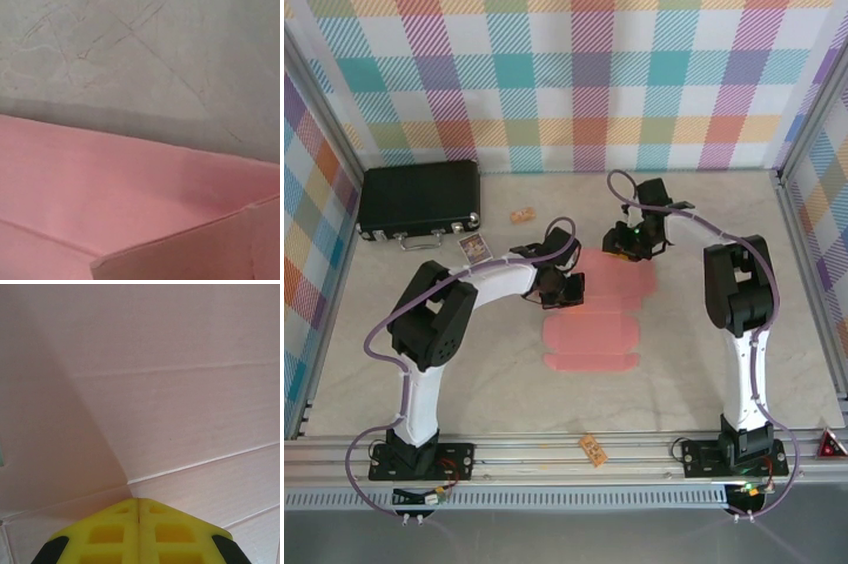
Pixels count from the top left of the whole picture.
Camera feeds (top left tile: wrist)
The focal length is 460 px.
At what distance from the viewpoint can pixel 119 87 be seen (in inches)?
4.90

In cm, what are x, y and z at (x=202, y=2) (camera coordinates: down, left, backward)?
(-3.1, -1.4, -10.6)

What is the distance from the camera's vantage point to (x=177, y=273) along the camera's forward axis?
89 millimetres

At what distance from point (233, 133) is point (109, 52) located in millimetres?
41

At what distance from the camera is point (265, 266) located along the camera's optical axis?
9.5cm

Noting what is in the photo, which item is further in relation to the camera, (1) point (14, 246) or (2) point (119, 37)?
(1) point (14, 246)

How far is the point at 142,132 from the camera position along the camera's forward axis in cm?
12.3

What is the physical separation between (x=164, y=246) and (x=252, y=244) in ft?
0.06

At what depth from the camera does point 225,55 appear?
0.346 feet

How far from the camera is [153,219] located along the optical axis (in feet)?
0.41

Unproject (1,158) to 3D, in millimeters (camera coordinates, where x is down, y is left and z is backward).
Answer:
(6, 47, -156)

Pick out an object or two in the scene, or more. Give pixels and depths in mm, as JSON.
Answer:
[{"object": "paper box", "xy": [205, 240], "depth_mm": 89}, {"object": "pale marbled table", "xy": [240, 5], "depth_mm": 102}]

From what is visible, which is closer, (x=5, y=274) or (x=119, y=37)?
(x=119, y=37)

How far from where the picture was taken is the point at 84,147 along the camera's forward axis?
0.13 meters

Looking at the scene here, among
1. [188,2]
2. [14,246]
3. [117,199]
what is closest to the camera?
[188,2]

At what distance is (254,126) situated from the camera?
4.10 inches
